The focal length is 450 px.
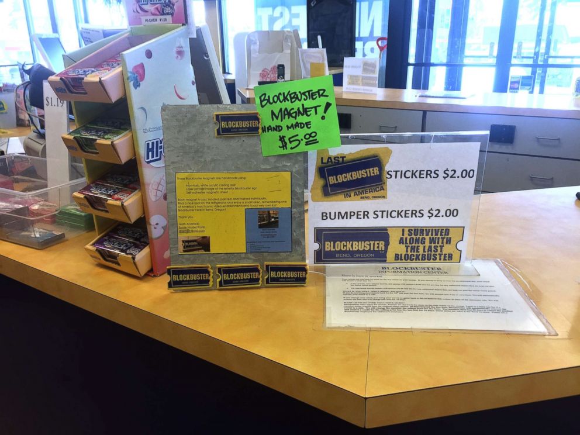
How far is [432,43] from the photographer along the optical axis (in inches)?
197

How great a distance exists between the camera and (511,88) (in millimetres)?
4320

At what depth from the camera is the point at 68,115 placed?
1.17 meters

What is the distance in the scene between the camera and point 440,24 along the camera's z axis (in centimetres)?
493

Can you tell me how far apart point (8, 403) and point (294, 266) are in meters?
0.92

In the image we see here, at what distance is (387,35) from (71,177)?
15.2 feet

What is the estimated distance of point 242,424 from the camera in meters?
0.82

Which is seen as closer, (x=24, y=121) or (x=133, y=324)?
(x=133, y=324)

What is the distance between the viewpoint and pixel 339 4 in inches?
198

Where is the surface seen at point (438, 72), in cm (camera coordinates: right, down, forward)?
(167, -163, 510)

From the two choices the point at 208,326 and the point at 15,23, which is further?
the point at 15,23

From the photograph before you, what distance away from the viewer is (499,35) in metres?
4.57

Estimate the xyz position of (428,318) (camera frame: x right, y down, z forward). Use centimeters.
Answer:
(21, 15, 68)

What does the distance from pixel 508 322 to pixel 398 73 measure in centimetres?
488

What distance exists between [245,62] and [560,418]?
10.5 feet

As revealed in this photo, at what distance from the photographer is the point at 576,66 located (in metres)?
4.48

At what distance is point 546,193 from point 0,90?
2.99 meters

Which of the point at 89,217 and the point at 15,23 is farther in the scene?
the point at 15,23

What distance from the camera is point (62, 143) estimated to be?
1154 millimetres

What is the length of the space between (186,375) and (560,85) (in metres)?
5.11

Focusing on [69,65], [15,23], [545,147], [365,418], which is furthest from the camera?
[15,23]

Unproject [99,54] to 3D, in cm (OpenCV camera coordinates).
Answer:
(-34, -29, 80)

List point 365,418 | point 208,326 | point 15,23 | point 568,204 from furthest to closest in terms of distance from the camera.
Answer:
point 15,23 → point 568,204 → point 208,326 → point 365,418
